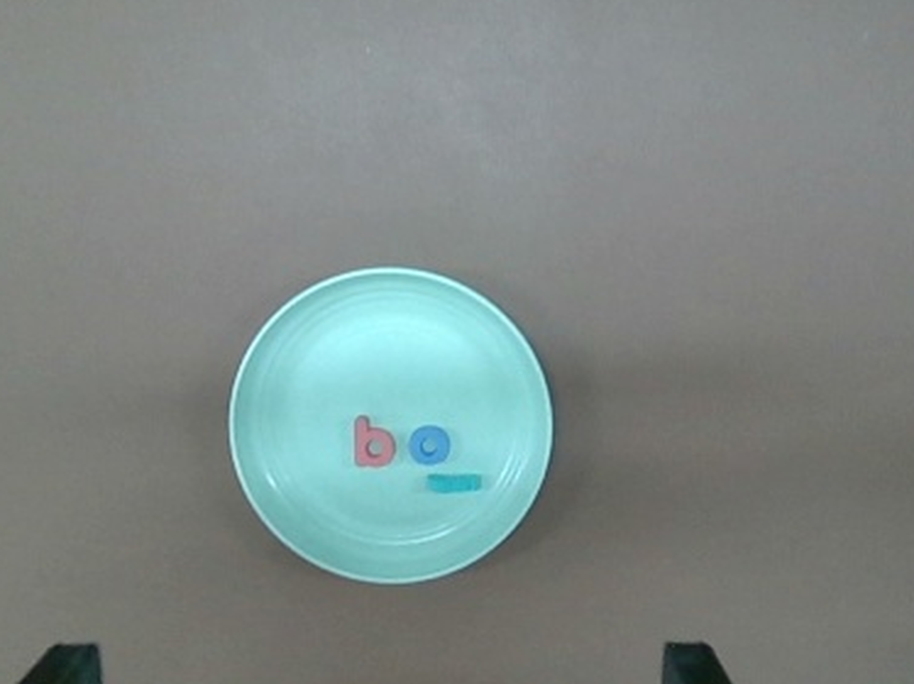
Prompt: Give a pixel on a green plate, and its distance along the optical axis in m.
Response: (289,345), 0.59 metres

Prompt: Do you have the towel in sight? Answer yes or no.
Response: no

